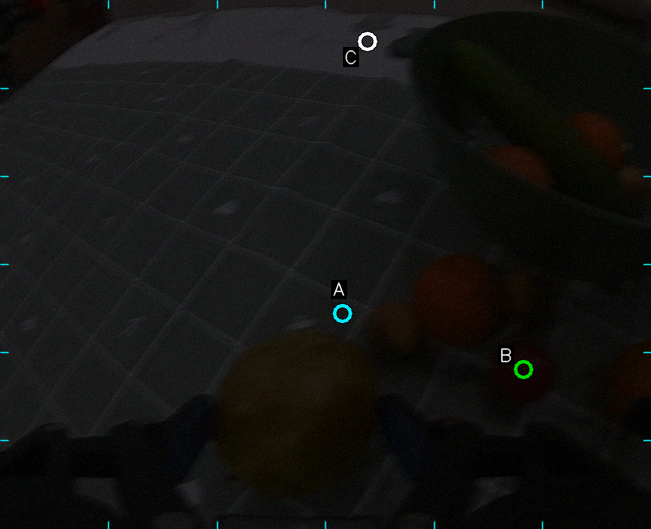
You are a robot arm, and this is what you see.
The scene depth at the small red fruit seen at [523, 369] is 15 centimeters.
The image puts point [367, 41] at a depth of 38 centimeters.
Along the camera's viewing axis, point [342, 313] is 21 centimeters out.
